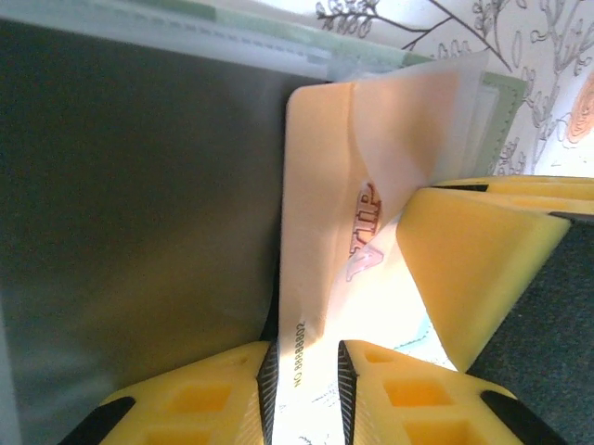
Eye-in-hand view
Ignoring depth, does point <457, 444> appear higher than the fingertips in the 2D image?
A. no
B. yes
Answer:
A. no
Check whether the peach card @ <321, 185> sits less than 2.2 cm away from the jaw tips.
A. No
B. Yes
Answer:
A. No
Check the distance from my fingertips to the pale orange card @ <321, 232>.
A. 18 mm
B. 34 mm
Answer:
B. 34 mm
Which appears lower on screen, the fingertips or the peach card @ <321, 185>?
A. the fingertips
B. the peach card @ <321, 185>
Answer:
A. the fingertips
